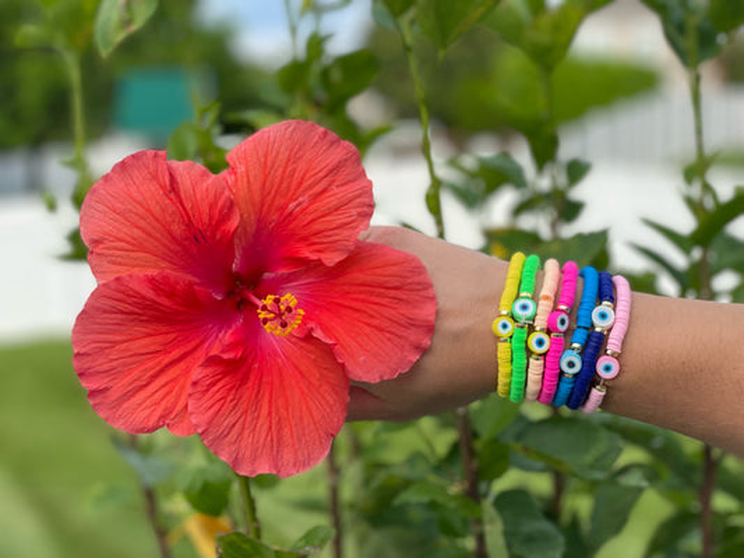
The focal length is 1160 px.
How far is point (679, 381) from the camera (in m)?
0.485
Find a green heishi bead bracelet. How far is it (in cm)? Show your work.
Location: (521, 327)
Endpoints: (514, 402), (532, 254)
Apparent size = sqrt((532 - 514)^2 + (402 - 254)^2) = 149 px
Real size: about 6.1 cm
Distance = focal length * real size / apparent size = 1160 * 6.1 / 149 = 47.5 cm
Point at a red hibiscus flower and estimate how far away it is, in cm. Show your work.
Location: (243, 297)
Endpoints: (76, 322), (425, 272)
Apparent size = sqrt((425 - 76)^2 + (322 - 272)^2) = 353 px
Real size: about 13.6 cm
Distance = focal length * real size / apparent size = 1160 * 13.6 / 353 = 44.7 cm
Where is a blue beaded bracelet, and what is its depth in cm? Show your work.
Location: (578, 336)
Endpoints: (559, 406), (593, 268)
Apparent size = sqrt((593 - 559)^2 + (406 - 268)^2) = 142 px
Real size: about 5.9 cm
Distance = focal length * real size / apparent size = 1160 * 5.9 / 142 = 48.2 cm
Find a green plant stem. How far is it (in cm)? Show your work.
Location: (426, 130)
Endpoints: (404, 18), (443, 236)
Apparent size = sqrt((443 - 404)^2 + (236 - 18)^2) = 221 px
Real size: about 9.7 cm
Distance = focal length * real size / apparent size = 1160 * 9.7 / 221 = 50.9 cm
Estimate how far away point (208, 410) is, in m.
0.433
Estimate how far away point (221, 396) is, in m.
0.436
